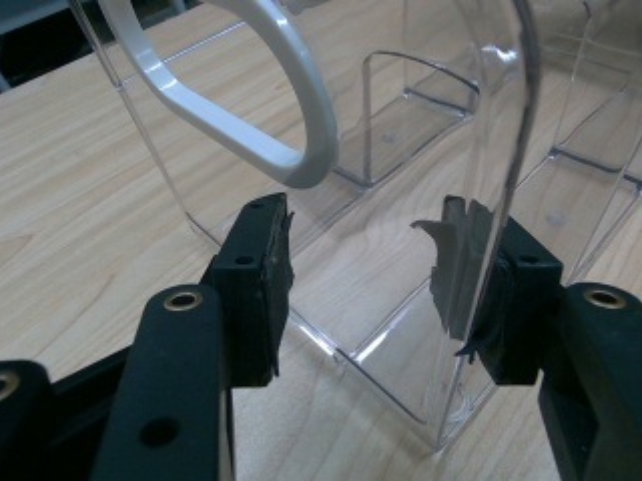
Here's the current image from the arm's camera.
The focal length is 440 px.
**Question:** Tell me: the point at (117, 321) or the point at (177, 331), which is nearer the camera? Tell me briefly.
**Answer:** The point at (177, 331) is nearer the lens.

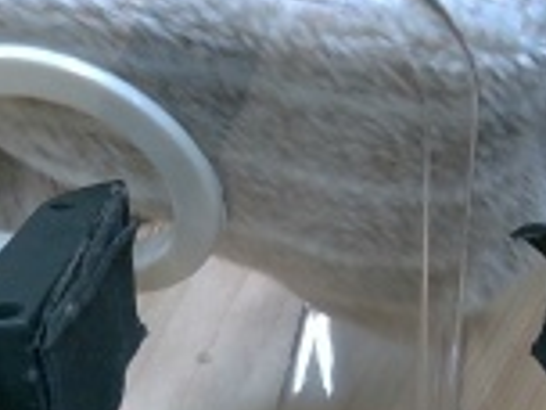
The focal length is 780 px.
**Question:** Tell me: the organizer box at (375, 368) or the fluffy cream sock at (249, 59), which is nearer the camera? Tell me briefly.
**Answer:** The fluffy cream sock is nearer the lens.

